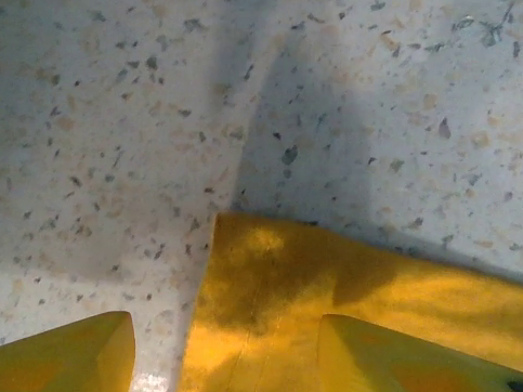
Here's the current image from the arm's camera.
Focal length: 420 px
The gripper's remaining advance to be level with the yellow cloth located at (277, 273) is 11 mm.
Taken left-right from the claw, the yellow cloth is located 12 mm right.
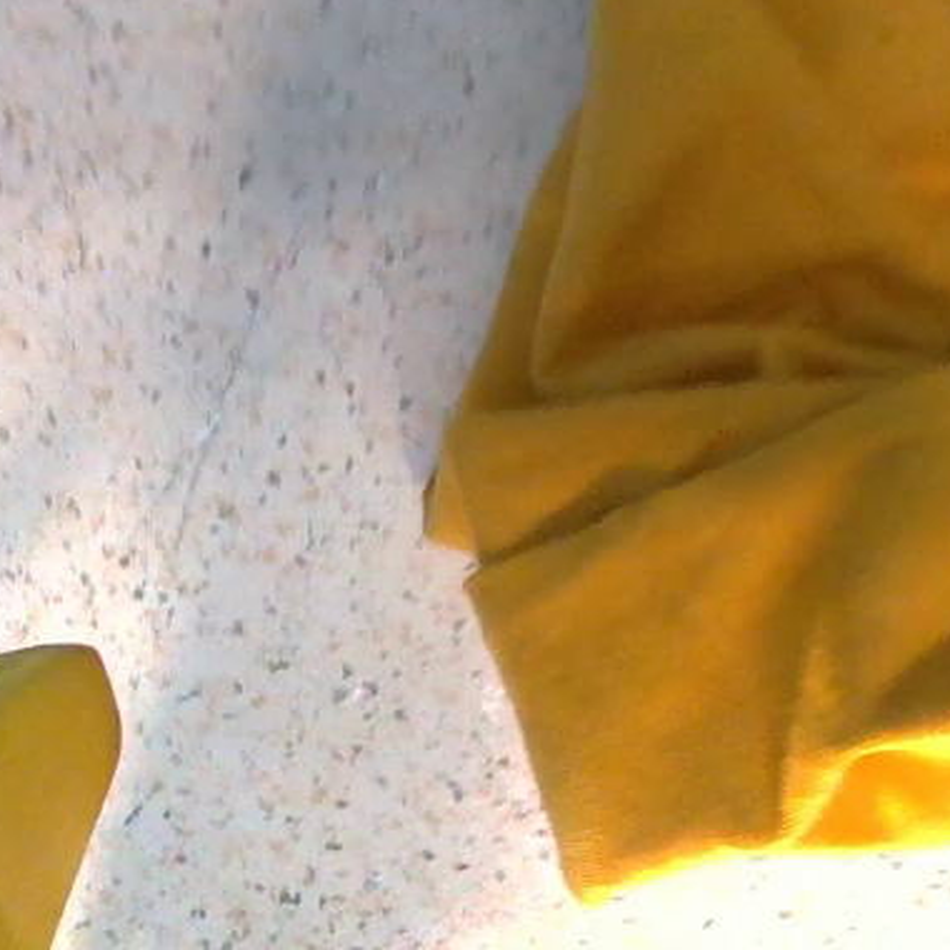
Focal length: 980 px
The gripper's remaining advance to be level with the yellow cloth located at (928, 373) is 92 mm.
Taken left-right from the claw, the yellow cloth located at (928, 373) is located 61 mm right.
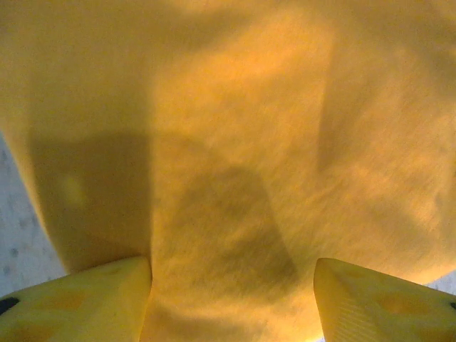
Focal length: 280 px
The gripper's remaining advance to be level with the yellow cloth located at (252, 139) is 36 mm.
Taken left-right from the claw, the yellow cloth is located 8 mm right.
